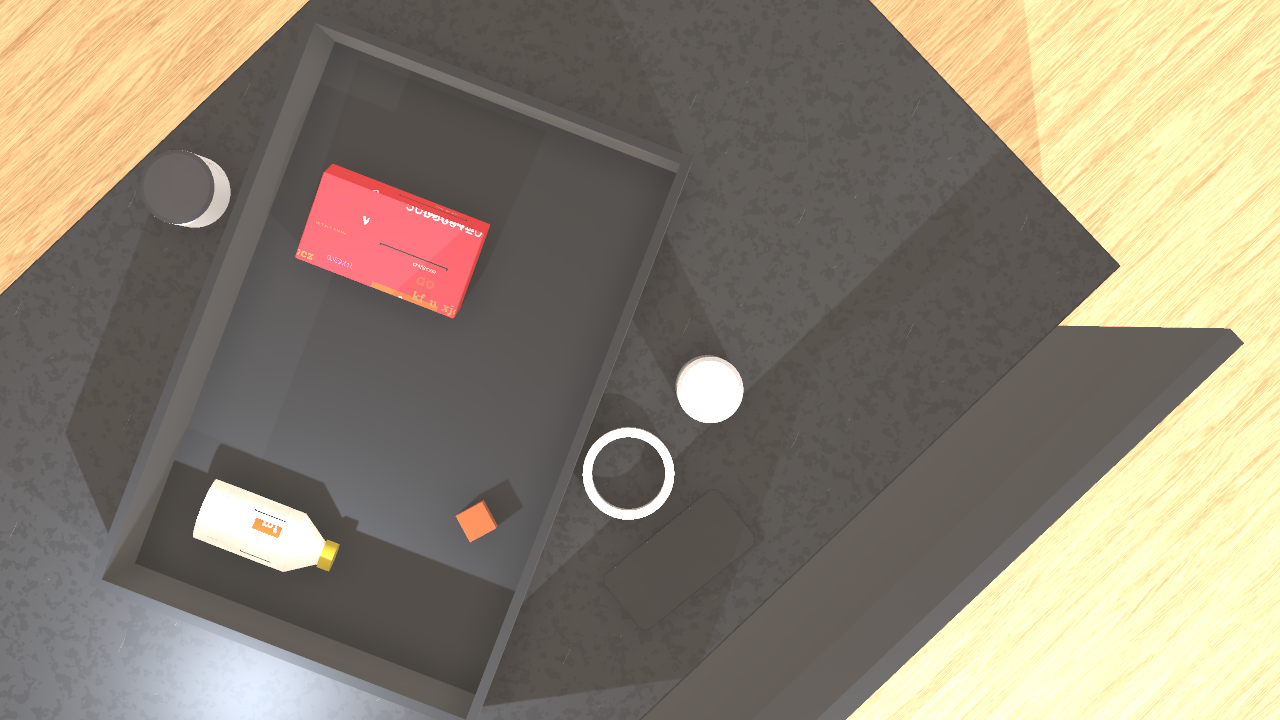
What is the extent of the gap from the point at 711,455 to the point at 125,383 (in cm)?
61.3

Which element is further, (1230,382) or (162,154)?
(1230,382)

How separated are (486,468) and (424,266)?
223 mm

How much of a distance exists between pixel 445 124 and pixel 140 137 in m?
1.075

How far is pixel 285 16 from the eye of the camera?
3.648 m

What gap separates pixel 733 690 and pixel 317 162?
867mm

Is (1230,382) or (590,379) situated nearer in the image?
(590,379)

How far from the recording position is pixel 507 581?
2.707 meters

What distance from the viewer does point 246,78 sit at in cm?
270.2

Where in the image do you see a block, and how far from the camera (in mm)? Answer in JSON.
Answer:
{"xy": [476, 521], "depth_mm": 2675}

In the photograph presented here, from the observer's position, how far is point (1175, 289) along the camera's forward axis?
365.4 cm

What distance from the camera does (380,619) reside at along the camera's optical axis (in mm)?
2708

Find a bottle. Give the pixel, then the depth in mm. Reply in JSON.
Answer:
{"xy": [261, 530], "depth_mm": 2642}

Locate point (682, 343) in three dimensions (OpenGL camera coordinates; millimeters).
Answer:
(44, 17, -2706)

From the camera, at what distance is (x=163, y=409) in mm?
2537

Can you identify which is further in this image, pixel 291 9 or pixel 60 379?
pixel 291 9

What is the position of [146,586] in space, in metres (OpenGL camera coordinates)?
(-0.492, -0.226, -2.597)

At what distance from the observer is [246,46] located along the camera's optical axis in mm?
3648

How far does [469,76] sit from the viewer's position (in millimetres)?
2532
